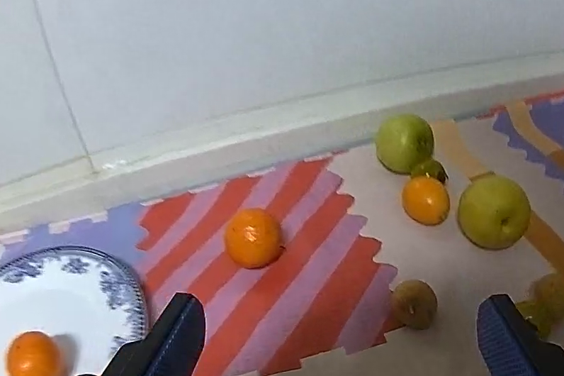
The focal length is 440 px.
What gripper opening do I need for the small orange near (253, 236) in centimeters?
3.8
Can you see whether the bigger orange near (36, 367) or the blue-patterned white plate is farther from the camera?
blue-patterned white plate
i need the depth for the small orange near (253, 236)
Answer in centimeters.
28.3
